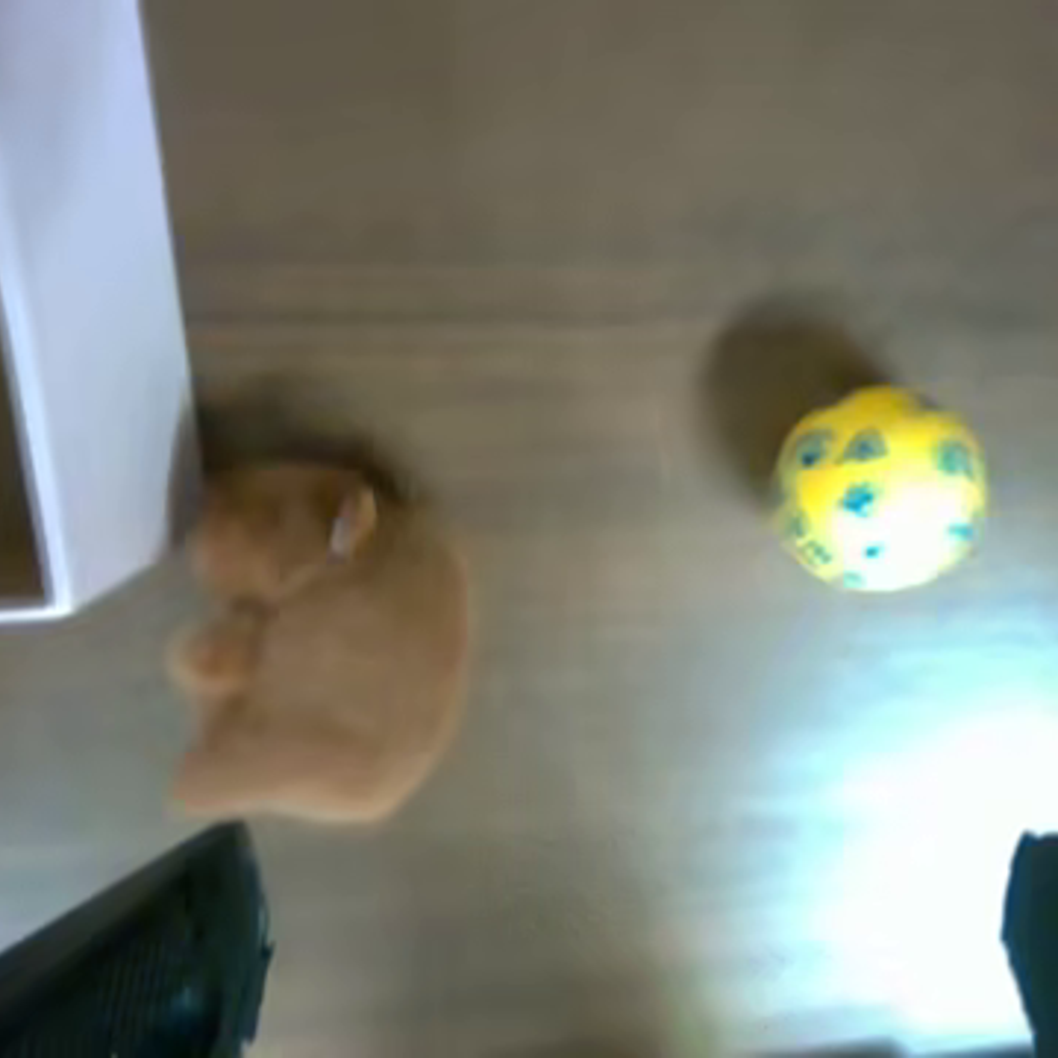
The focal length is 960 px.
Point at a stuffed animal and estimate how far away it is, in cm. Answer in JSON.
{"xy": [318, 674], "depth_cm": 27.1}
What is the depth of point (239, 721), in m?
0.268
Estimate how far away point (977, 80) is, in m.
0.324
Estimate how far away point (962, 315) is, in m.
0.341
